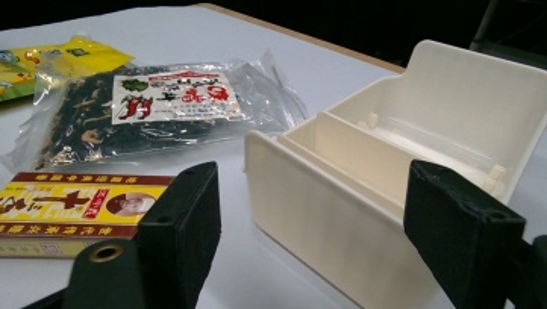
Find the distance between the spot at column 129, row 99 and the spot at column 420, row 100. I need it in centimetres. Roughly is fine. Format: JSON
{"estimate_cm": 29}
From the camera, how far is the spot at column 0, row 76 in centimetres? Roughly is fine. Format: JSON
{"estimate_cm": 37}
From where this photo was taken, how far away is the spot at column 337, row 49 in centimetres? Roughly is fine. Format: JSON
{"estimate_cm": 55}
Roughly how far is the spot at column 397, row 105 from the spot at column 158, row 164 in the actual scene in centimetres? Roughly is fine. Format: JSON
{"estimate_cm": 25}
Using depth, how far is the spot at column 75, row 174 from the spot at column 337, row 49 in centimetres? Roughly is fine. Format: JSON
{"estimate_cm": 44}
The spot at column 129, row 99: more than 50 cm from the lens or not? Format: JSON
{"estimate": false}
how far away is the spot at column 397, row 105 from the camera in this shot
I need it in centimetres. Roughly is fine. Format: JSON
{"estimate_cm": 35}
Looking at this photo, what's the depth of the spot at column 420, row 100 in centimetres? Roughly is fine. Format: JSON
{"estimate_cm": 33}
